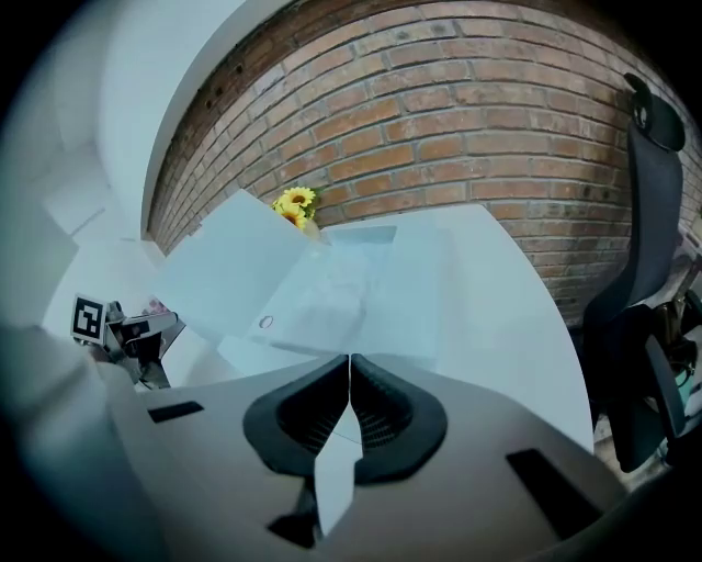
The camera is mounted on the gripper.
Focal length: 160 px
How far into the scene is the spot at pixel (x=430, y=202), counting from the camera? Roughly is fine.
About 40 centimetres.
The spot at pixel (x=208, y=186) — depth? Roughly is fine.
About 57 centimetres.
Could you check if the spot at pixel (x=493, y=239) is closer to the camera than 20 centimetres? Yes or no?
No.
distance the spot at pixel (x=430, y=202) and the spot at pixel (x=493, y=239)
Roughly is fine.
About 21 centimetres.
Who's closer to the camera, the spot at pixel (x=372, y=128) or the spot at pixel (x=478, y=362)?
The spot at pixel (x=478, y=362).
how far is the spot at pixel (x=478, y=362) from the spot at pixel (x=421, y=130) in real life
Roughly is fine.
About 45 centimetres.
